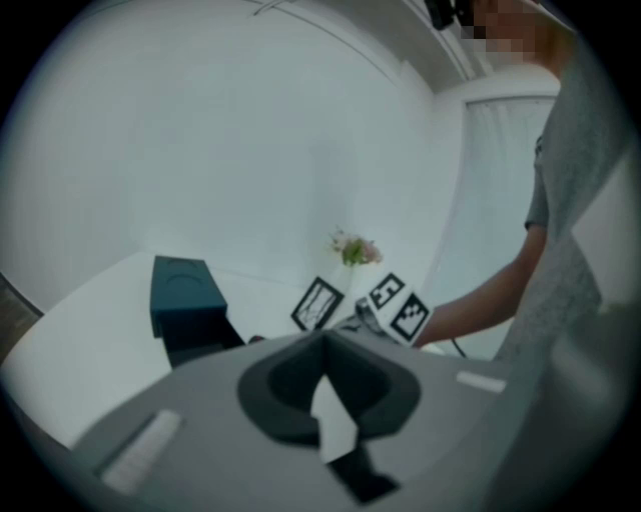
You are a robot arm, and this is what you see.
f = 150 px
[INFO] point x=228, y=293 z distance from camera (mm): 425
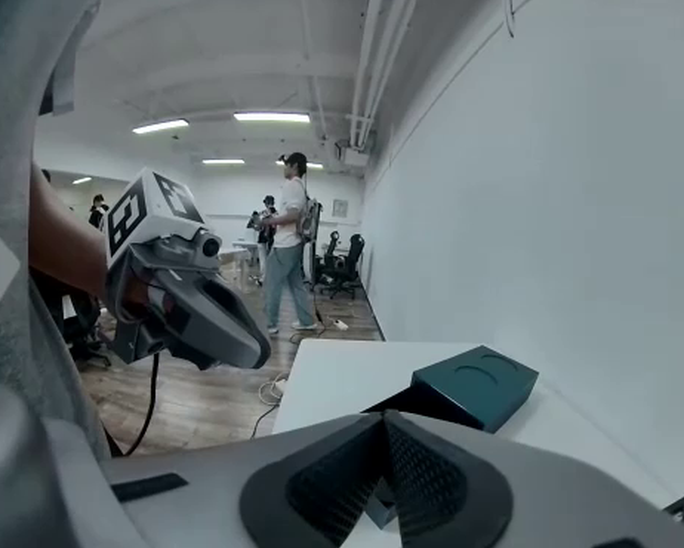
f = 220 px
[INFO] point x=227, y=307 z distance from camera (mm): 211
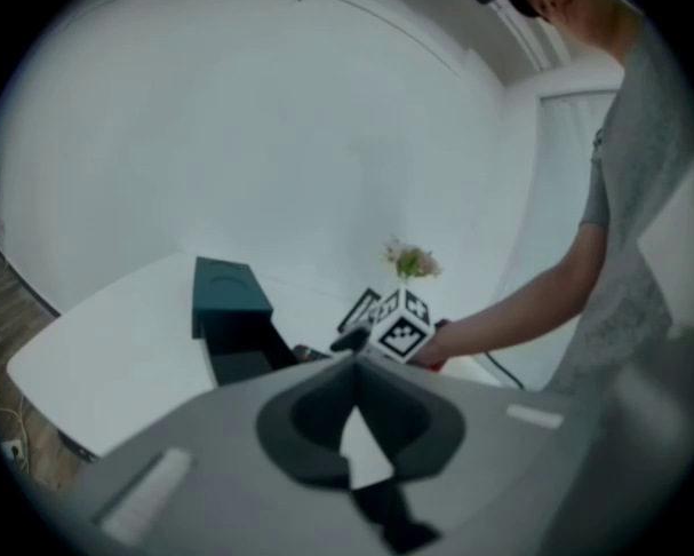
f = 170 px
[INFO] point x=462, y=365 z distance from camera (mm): 547
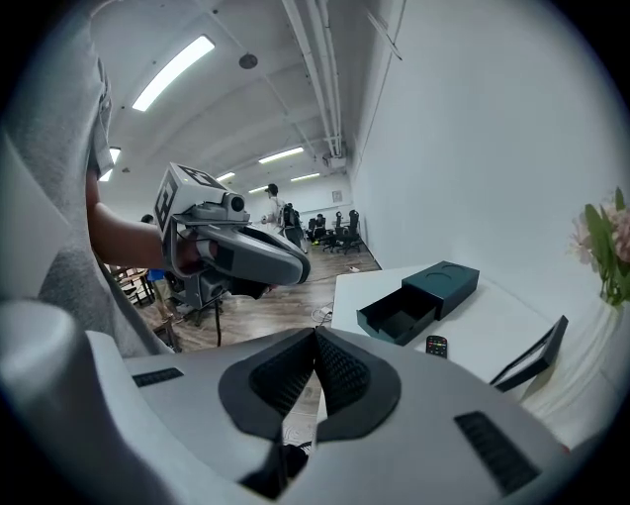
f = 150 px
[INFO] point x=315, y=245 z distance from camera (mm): 5017
